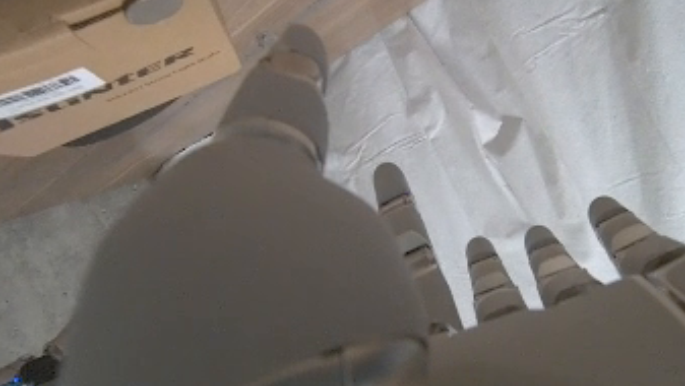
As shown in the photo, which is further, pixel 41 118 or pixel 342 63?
pixel 342 63

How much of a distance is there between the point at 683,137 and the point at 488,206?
309 mm

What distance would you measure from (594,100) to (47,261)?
3.096ft

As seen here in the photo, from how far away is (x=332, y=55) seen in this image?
72.4 cm

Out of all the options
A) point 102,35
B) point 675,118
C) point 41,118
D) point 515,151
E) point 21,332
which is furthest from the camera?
point 21,332

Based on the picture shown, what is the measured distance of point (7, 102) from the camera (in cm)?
24.2

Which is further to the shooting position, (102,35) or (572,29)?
(572,29)

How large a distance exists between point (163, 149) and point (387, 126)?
0.370 m

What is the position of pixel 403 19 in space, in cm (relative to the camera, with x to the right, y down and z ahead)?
(9.9, -24.5, 70.1)

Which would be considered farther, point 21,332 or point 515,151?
point 21,332

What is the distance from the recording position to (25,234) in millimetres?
873

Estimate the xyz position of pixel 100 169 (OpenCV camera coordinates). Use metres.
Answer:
(-0.352, -0.029, 0.758)

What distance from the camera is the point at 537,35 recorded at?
2.102 ft

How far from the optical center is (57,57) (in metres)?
0.221

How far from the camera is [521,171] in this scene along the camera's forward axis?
706 millimetres

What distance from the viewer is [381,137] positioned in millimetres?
845

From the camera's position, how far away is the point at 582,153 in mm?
628

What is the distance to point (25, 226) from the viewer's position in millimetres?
872

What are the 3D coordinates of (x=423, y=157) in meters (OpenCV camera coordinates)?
(0.152, -0.059, 0.806)

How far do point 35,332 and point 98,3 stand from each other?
839 mm

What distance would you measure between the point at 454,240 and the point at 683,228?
36.7cm

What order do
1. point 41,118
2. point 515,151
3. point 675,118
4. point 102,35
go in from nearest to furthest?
point 102,35 → point 41,118 → point 675,118 → point 515,151

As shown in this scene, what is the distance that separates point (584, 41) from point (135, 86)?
58.0cm
